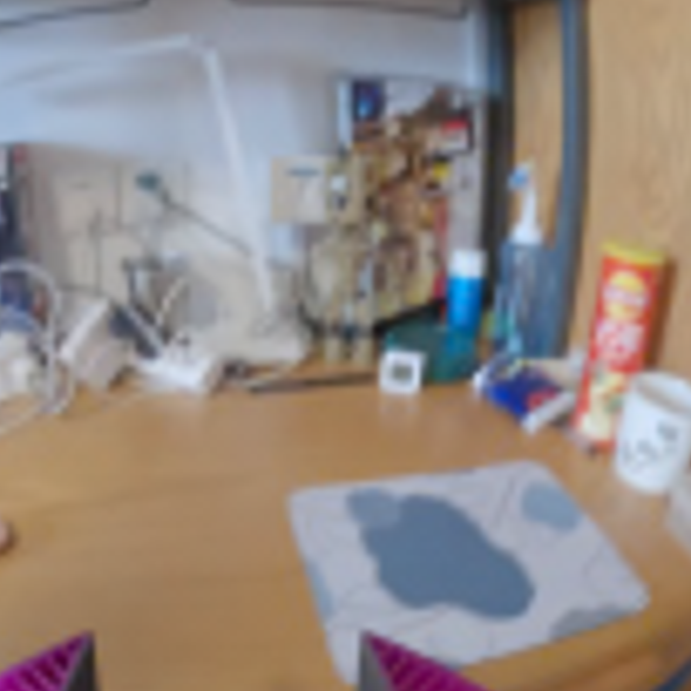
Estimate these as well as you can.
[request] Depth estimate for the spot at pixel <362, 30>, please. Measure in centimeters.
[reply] About 79.6 centimeters
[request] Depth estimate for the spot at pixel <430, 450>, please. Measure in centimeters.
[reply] About 60.1 centimeters
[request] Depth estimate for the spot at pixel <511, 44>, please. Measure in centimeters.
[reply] About 81.6 centimeters
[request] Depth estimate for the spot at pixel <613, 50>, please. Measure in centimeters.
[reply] About 61.8 centimeters
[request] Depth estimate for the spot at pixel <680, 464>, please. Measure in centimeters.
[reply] About 53.0 centimeters
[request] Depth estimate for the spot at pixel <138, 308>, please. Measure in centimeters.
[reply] About 82.0 centimeters
